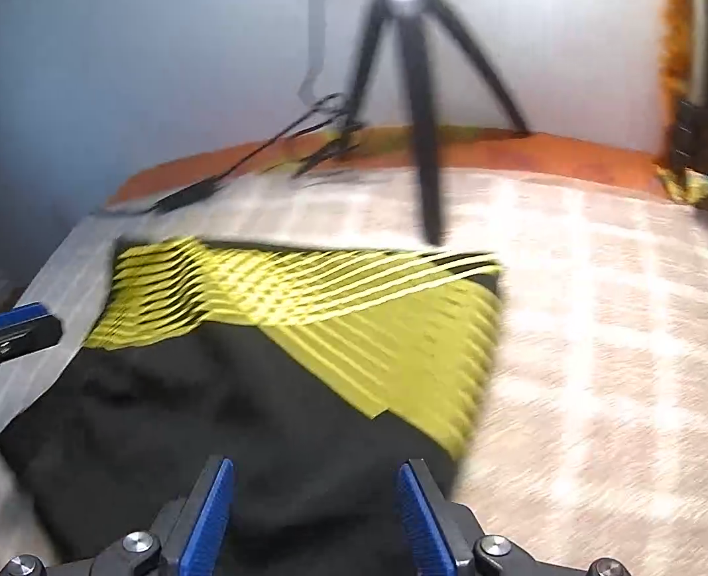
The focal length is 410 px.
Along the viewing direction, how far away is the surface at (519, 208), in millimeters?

270 mm

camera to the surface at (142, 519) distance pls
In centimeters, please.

14.1 cm

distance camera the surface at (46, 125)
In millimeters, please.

536 mm

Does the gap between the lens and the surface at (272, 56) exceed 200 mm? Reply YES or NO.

YES

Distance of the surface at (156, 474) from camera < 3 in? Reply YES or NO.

NO

